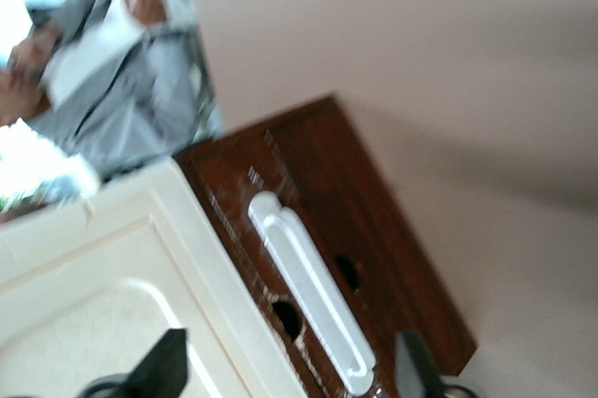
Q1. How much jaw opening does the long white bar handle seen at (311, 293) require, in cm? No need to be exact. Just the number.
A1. 4

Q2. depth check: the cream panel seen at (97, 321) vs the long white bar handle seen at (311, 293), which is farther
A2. long white bar handle

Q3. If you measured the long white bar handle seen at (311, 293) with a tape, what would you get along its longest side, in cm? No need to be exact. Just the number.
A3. 21

